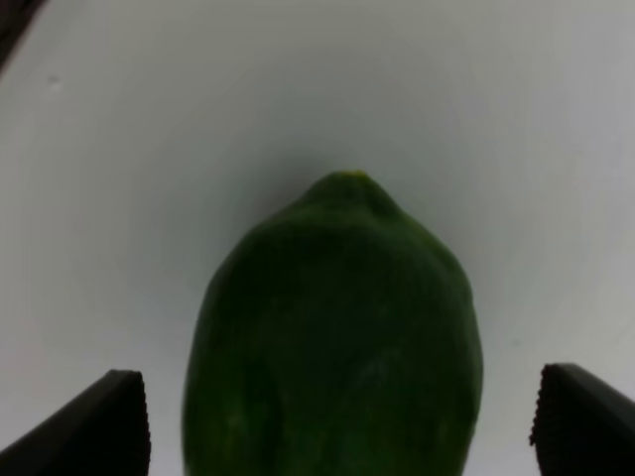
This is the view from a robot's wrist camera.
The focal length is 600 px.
Query: Need depth of the spot at pixel 247,194 from the camera. Give it in inches. Use a full sentence.
Result: Seen from the camera, the spot at pixel 247,194 lies at a depth of 6.2 inches.
Query: What's the distance between the spot at pixel 493,149 and the spot at pixel 247,194 (inches)? Use a full sentence.
Result: The distance separating the spot at pixel 493,149 and the spot at pixel 247,194 is roughly 2.4 inches.
Query: How far off is the spot at pixel 493,149 from whoever took this picture (inches)? Use a full sentence.
Result: The spot at pixel 493,149 sits 5.6 inches from the camera.
Query: which one closer to camera, the spot at pixel 341,432 or the spot at pixel 622,297? Use a full sentence.
Result: Measured from the camera, the closer of the spot at pixel 341,432 and the spot at pixel 622,297 is the spot at pixel 341,432.
